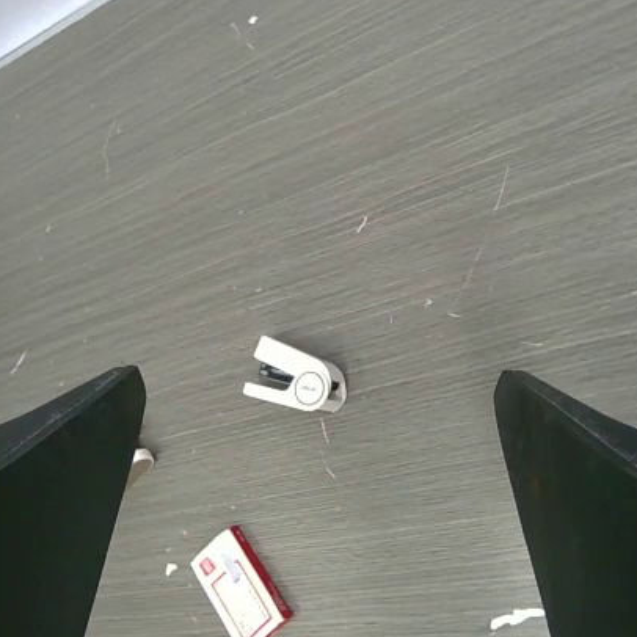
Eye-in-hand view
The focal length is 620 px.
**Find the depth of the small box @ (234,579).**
Estimated at 39.8 cm.

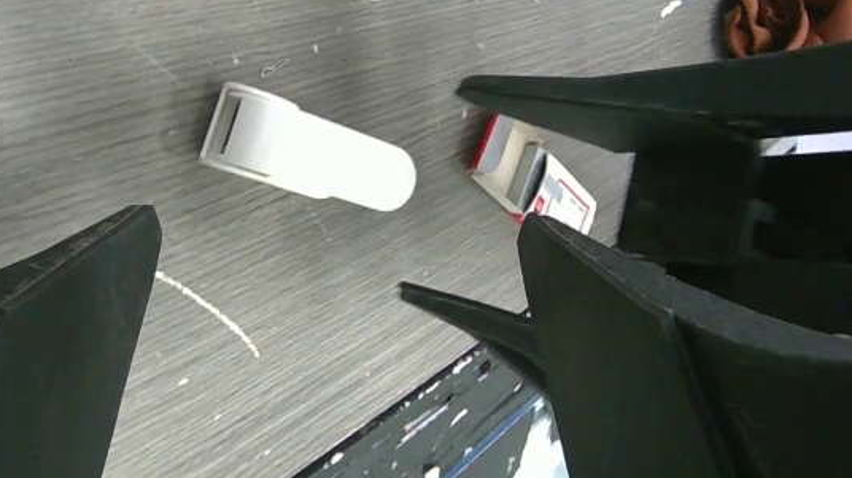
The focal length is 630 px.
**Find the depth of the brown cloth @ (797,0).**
Estimated at 48.5 cm.

